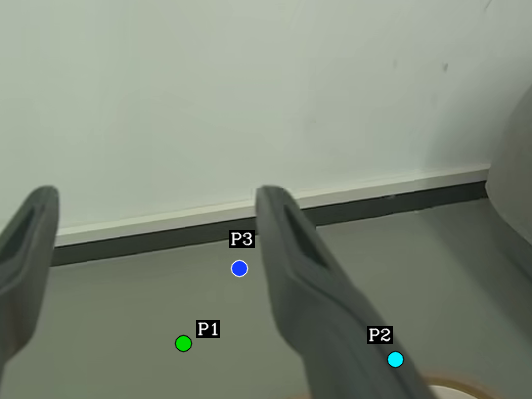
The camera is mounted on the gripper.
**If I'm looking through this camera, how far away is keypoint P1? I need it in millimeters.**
657 mm

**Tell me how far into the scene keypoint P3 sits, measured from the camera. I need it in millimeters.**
776 mm

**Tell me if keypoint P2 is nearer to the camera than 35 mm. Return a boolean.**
False

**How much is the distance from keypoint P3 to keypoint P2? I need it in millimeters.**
701 mm

